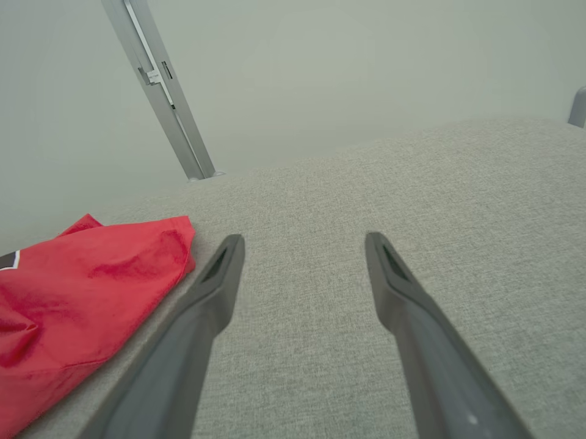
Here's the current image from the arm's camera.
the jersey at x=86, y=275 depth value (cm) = 23.5
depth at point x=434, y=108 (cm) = 70.6
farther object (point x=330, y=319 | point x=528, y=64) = point x=528, y=64
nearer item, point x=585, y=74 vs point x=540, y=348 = point x=540, y=348
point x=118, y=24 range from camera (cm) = 56.8
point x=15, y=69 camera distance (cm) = 59.1
